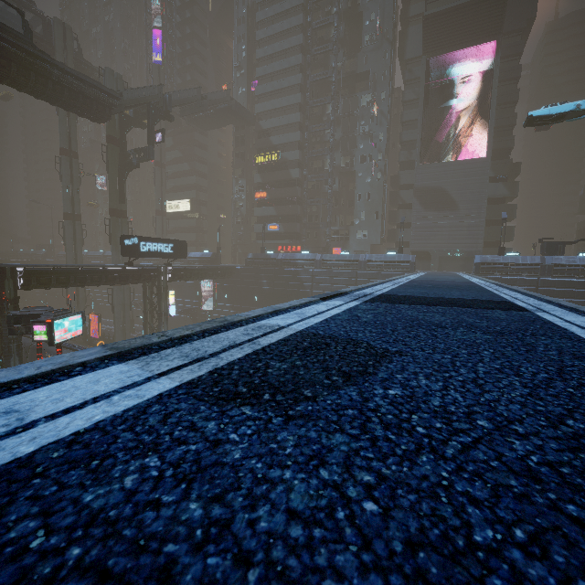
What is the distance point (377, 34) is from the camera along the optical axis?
1676 inches

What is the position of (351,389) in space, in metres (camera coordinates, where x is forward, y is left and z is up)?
(1.72, -0.35, -0.57)

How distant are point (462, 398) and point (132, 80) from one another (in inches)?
4055

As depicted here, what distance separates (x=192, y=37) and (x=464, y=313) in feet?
268

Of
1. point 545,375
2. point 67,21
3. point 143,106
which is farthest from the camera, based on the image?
point 67,21

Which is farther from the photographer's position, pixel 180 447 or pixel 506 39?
pixel 506 39

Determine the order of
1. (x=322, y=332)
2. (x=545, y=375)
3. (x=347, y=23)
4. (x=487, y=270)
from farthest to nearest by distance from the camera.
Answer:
1. (x=347, y=23)
2. (x=487, y=270)
3. (x=322, y=332)
4. (x=545, y=375)

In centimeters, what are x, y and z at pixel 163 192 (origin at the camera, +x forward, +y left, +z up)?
(5675, 2509, 1942)

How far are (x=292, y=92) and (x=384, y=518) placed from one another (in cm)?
5931

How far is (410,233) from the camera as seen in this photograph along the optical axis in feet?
143

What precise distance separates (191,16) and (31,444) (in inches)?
3310

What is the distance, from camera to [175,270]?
115 ft

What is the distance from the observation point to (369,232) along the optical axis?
47906mm

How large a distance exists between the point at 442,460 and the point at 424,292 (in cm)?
781

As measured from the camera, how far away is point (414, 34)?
145 feet

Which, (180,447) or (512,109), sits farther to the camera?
(512,109)

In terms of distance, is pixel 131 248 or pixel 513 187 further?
pixel 513 187

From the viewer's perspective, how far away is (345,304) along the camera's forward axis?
5277mm

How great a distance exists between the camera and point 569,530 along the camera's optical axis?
2.73 ft

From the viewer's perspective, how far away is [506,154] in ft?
133

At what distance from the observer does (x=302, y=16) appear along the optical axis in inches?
1853

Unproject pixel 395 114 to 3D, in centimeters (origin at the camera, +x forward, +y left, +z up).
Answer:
(5588, -1964, 3396)

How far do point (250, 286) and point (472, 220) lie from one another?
3243 centimetres
